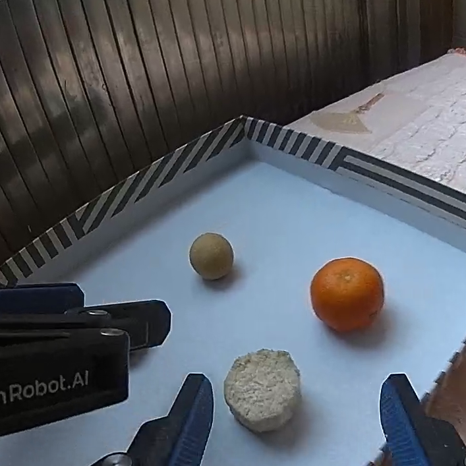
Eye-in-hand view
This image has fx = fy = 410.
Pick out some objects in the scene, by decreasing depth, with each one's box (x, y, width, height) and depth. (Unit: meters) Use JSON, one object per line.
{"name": "small brown ball", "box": [189, 233, 45, 48], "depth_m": 0.212}
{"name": "round beige chunk", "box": [224, 349, 77, 83], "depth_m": 0.153}

